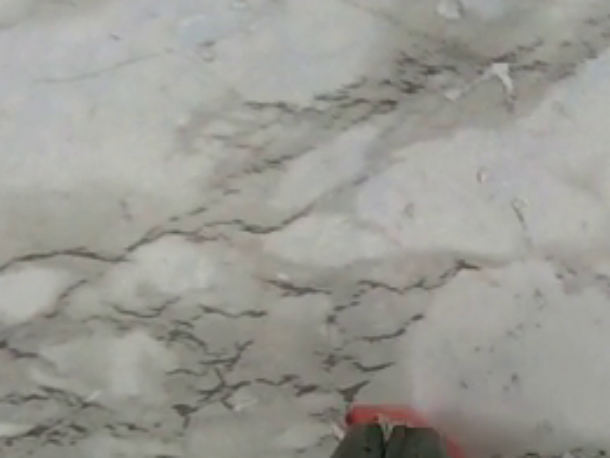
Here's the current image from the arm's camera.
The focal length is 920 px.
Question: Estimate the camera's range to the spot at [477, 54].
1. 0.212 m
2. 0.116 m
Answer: 1

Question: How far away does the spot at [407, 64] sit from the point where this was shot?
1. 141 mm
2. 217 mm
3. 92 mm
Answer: 2

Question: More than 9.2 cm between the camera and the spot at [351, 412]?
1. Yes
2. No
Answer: 1

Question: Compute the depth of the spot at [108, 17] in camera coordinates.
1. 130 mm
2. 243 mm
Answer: 2

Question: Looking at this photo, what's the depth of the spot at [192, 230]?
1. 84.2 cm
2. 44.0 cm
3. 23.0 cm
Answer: 3

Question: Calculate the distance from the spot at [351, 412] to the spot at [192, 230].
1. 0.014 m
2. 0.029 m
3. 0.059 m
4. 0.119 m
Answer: 3

